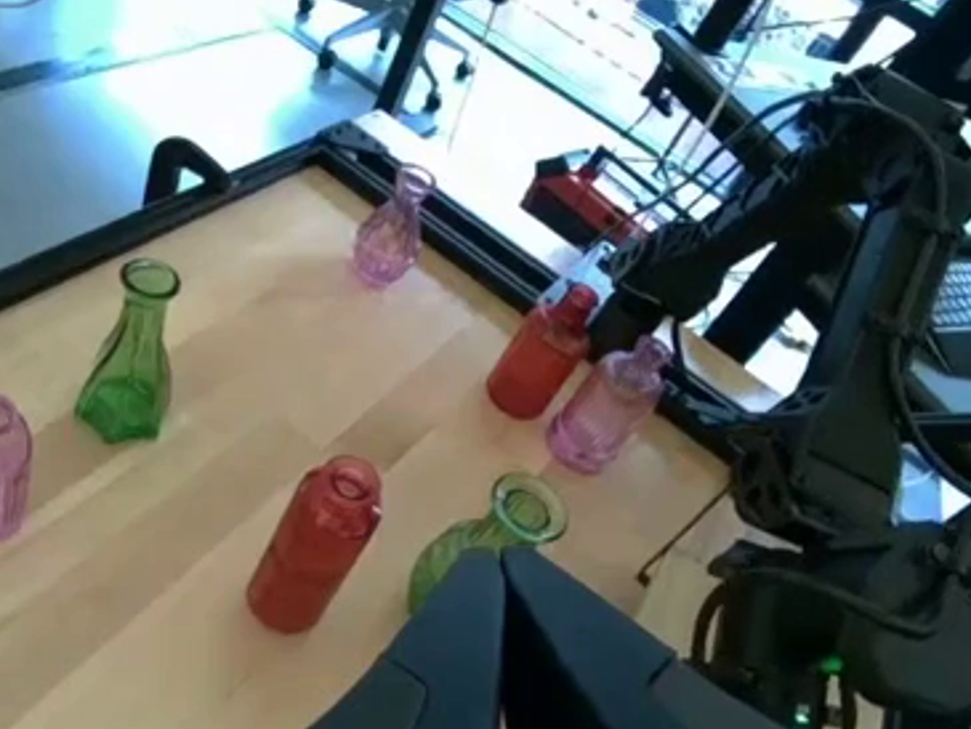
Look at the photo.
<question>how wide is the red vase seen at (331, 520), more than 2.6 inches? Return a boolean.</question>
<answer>False</answer>
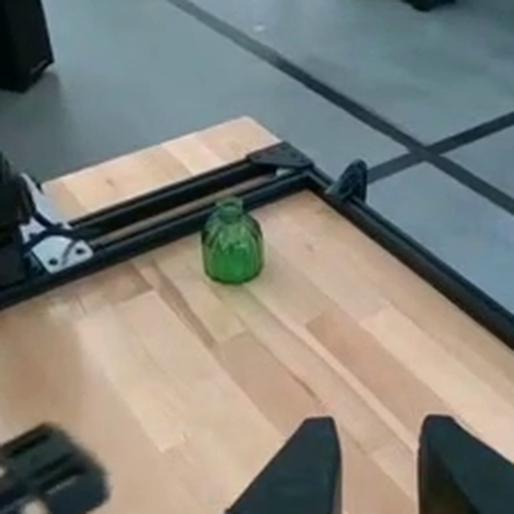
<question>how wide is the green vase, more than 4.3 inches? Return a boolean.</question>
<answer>False</answer>
